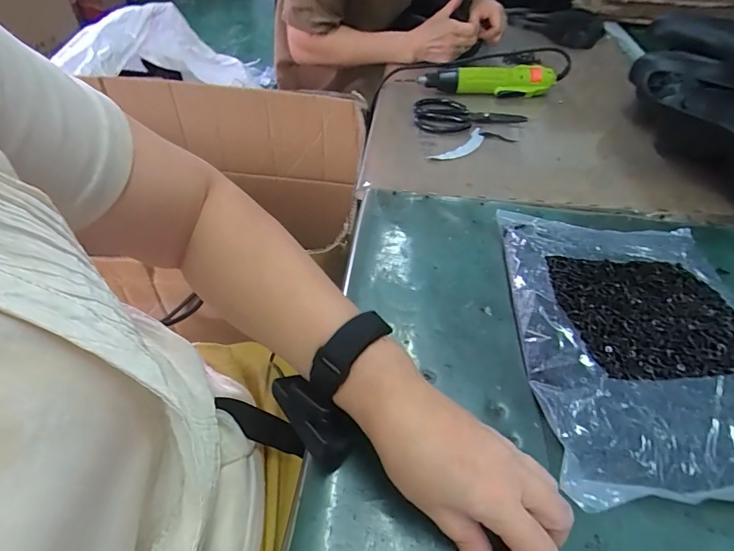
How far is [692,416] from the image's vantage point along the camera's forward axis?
0.31m

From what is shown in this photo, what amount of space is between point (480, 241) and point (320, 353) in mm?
273

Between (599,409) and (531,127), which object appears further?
(531,127)

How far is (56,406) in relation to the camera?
139 millimetres

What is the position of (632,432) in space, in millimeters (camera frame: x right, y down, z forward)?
(188, 111, 301)

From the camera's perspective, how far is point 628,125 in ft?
2.27

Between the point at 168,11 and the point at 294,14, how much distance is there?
0.54m

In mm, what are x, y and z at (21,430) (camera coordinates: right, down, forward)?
(-105, 47, 130)

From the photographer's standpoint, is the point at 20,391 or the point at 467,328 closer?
the point at 20,391

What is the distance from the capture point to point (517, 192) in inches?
21.21

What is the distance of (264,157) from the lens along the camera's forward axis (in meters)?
0.87

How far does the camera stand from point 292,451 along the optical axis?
0.37 m

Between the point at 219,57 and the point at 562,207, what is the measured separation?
1010mm

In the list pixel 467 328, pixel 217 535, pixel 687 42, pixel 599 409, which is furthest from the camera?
pixel 687 42

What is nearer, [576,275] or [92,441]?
[92,441]

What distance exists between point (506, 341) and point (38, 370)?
34.2cm

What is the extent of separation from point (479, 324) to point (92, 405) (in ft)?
1.05

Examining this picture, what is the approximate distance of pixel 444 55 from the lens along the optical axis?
30.80 inches

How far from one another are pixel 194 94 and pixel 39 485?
82.2cm

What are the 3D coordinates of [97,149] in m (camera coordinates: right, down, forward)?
(-0.138, -0.064, 0.218)

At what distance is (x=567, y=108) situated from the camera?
2.418ft

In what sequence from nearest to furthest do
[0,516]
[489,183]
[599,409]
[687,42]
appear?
[0,516] → [599,409] → [489,183] → [687,42]

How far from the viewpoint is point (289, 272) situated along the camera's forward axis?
299mm
